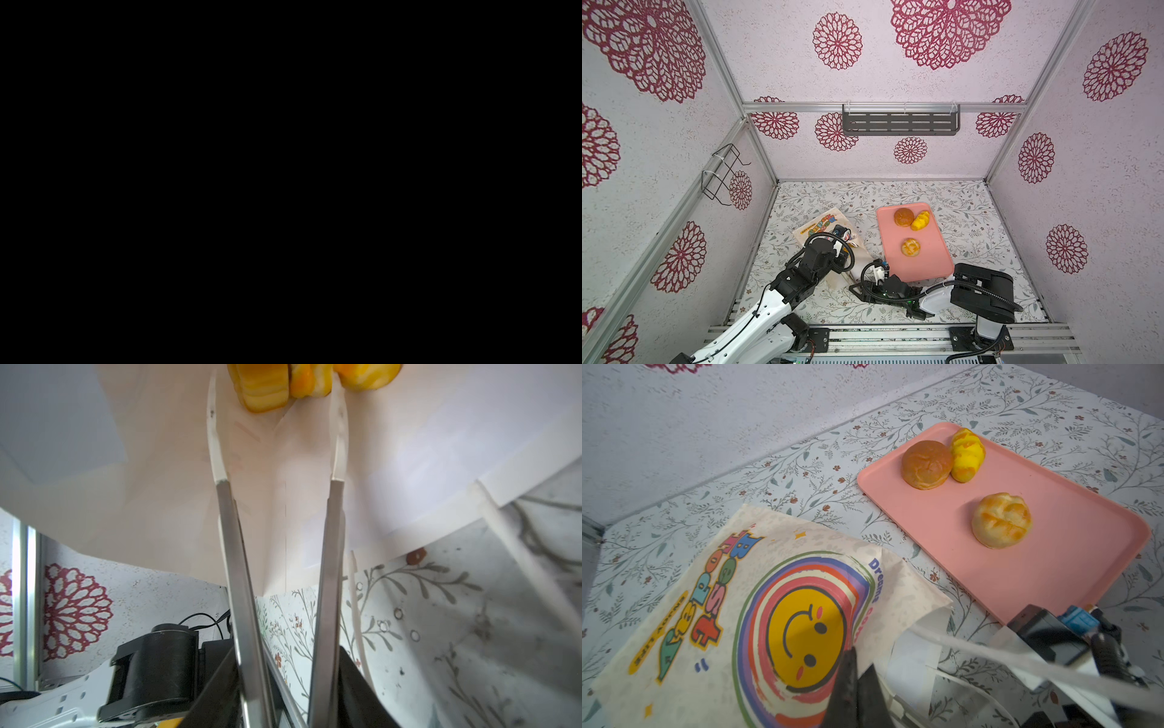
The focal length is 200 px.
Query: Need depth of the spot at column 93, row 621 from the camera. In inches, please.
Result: 18.4
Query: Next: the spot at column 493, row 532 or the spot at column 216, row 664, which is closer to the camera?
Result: spot at column 493, row 532
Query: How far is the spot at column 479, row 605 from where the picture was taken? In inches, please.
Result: 3.2
